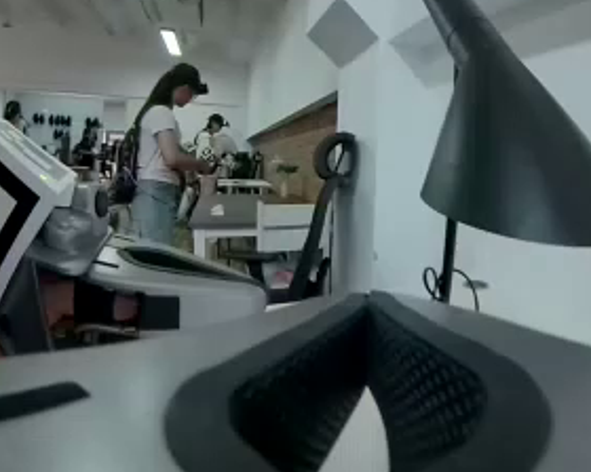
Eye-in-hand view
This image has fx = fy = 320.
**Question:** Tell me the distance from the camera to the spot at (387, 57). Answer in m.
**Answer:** approximately 0.88 m

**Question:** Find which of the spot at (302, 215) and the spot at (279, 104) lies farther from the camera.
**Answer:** the spot at (279, 104)

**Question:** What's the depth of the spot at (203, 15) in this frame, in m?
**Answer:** approximately 3.33 m

